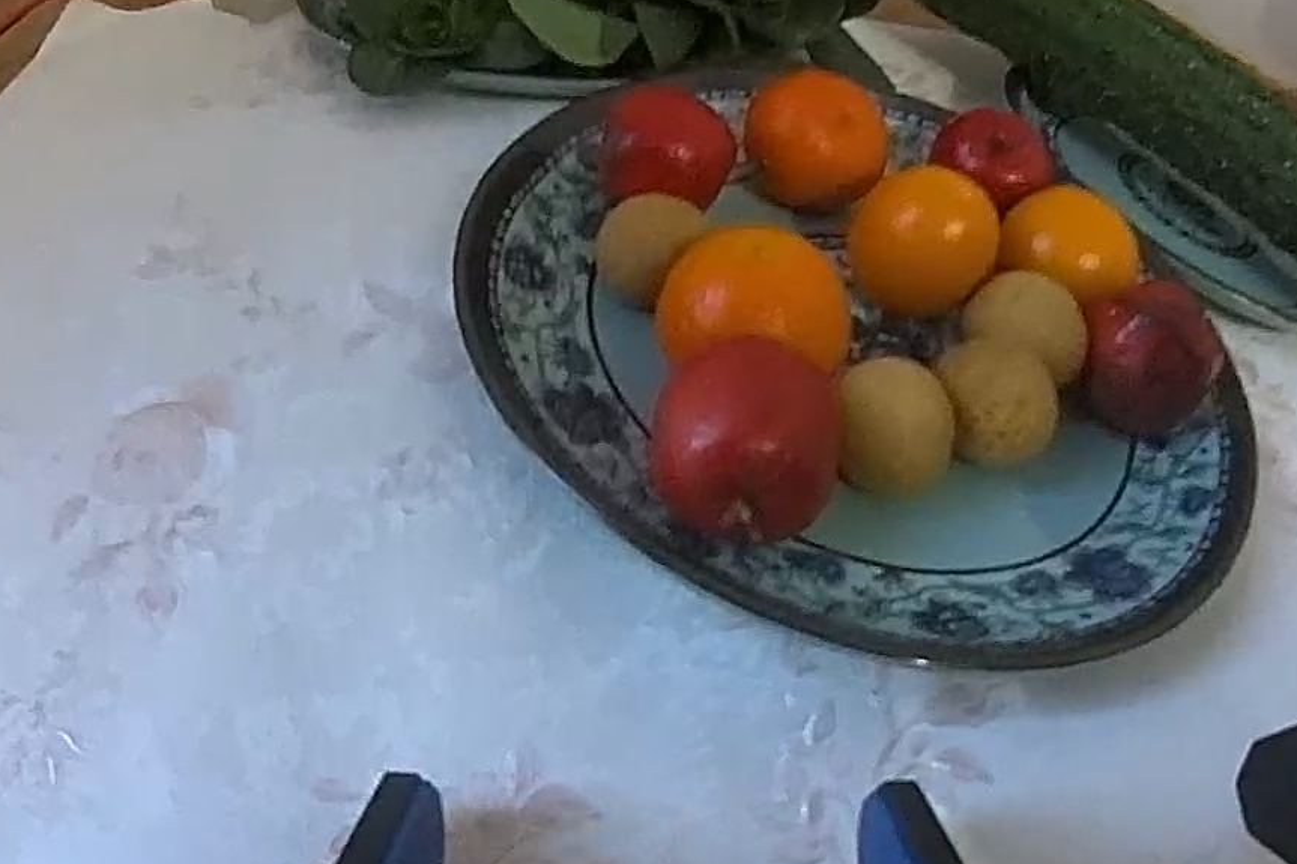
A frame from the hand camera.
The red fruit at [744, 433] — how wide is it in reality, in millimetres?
About 30 mm.
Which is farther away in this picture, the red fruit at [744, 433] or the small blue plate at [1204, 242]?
The small blue plate.
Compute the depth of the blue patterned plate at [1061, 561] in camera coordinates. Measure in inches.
About 6.3 in.
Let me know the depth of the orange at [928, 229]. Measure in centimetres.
About 17.2 cm.
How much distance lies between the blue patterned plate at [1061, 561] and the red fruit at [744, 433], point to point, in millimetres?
About 71 mm.
